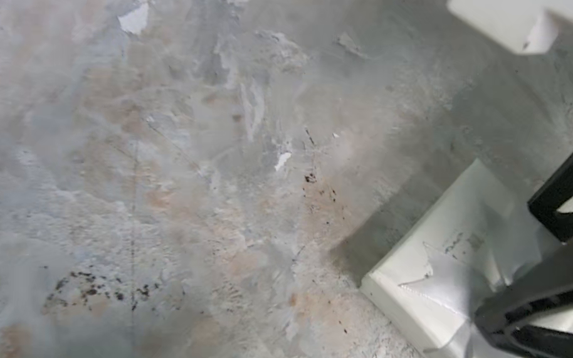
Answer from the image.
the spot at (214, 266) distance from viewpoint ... 20.3 cm.
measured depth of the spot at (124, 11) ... 25.2 cm.
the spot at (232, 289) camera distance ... 19.9 cm.
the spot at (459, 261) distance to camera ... 17.3 cm.
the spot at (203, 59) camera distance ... 24.2 cm.
